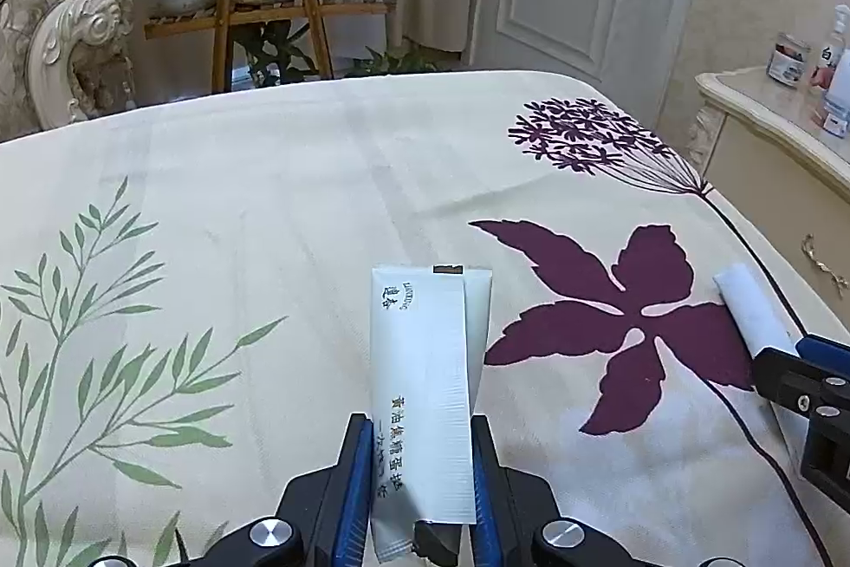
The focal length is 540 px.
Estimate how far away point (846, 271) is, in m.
0.695
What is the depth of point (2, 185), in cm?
25.7
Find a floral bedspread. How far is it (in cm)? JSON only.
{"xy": [46, 354], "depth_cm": 17.3}
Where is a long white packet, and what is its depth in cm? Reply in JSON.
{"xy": [431, 315], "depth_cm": 13.8}
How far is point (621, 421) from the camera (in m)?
0.168
